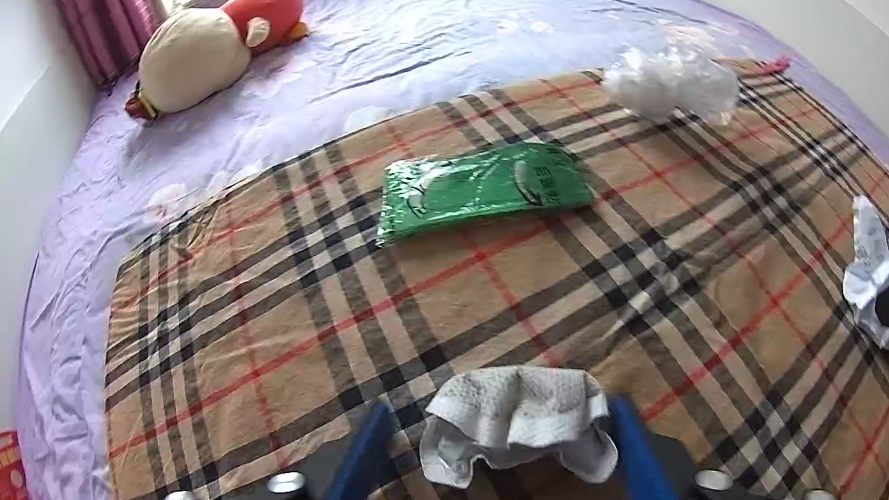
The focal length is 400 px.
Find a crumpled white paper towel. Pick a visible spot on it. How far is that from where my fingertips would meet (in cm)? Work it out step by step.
Where the fingertips would meet: at (499, 404), depth ≈ 13.1 cm
Crumpled white paper towel: at (518, 430), depth ≈ 10.3 cm
Ahead = object depth − fingertip depth = 10.3 − 13.1 = -2.8 cm
Right of the fingertips ≈ 0.5 cm
Down from the fingertips ≈ 0.0 cm
Total distance = √(ahead² + right² + down²) = √((-2.8)² + 0.5² + 0.0²) = 2.8 cm
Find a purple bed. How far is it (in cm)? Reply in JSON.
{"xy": [437, 26], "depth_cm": 77.8}
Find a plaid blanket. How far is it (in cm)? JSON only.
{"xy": [308, 296], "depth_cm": 14.9}
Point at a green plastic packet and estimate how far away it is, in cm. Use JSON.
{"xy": [483, 191], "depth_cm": 16.4}
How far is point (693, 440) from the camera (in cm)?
12.0
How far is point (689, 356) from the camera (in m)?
0.135
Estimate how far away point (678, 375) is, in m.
0.131
